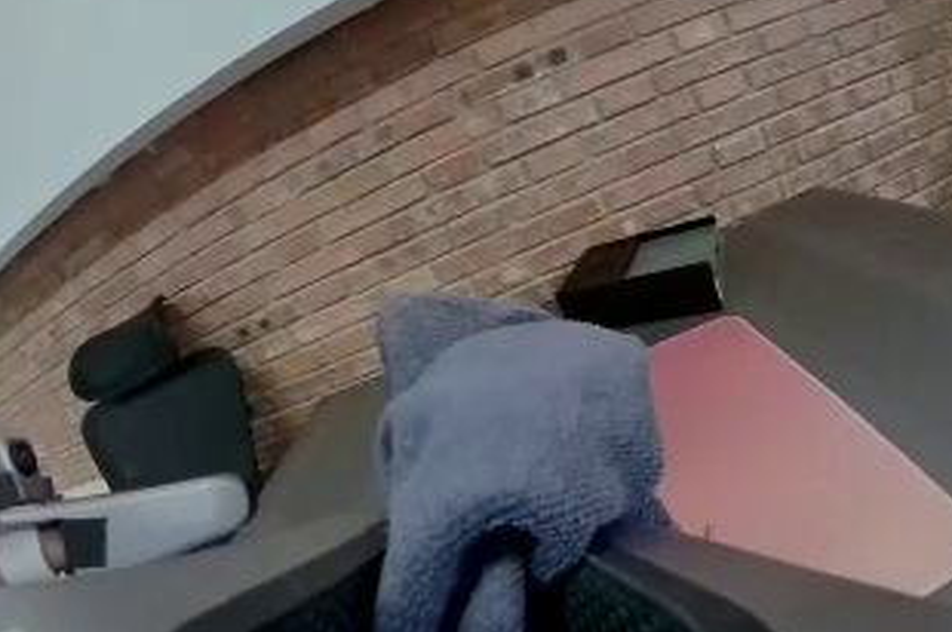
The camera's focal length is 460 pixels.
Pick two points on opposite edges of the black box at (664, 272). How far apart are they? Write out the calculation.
Real span: about 25.3 cm
Edges: (561, 290), (721, 263)
Apparent span = sqrt((721 - 561)^2 + (290 - 263)^2) = 162 px
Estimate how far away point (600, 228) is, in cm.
90.5
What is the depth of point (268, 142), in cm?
87.9
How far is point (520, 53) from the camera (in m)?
0.820
